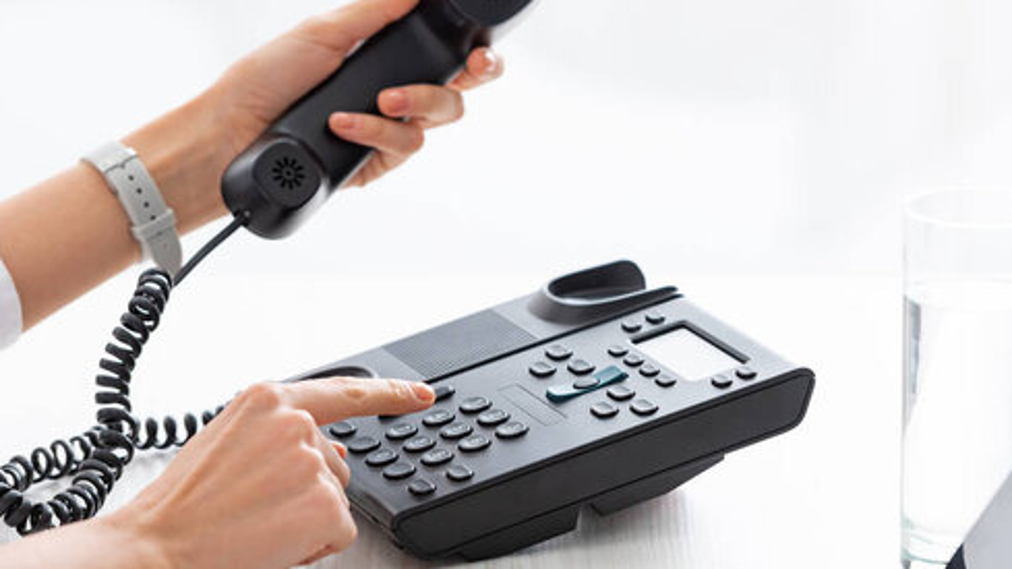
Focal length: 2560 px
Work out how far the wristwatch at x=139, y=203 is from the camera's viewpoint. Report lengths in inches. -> About 49.2 in from the camera.
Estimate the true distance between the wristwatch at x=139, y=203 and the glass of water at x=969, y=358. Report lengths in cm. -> Somewhere around 45.0 cm.
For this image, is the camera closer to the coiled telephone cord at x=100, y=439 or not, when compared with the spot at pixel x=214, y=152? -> yep
